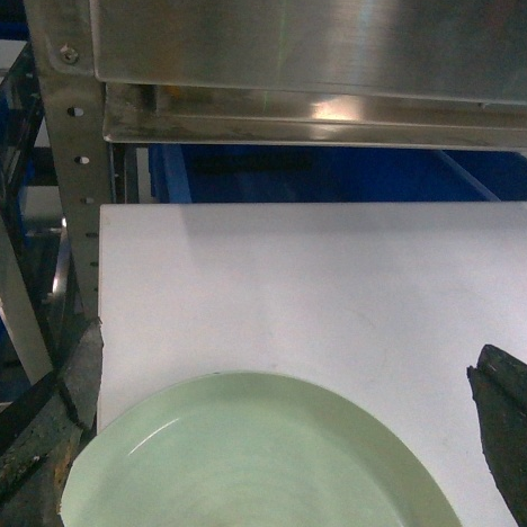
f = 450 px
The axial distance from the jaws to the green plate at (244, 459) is 71 mm.
